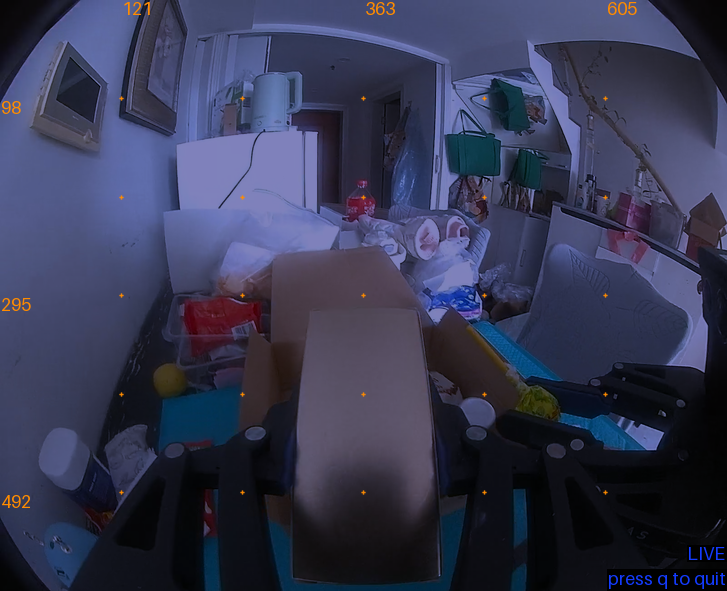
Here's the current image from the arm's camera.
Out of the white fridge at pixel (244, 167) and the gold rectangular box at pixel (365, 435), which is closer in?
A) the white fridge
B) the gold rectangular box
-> B)
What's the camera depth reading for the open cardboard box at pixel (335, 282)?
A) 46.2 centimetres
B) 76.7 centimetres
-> A)
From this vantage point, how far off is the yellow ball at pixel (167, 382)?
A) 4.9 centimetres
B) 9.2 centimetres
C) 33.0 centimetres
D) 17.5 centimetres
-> C)
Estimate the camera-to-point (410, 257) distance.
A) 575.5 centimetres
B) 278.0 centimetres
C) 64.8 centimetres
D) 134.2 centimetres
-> C)
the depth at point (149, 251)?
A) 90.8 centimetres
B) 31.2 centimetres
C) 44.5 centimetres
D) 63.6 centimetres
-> D)
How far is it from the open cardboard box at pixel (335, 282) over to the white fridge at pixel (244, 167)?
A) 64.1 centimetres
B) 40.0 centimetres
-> A)
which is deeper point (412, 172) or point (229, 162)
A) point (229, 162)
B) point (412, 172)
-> B)
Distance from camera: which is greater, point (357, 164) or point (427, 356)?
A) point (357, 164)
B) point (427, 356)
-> A)
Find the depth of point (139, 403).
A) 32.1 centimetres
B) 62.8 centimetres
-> A)
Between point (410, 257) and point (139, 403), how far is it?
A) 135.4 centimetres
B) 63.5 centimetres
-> B)
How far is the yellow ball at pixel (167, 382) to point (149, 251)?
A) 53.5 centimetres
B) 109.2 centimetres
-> A)
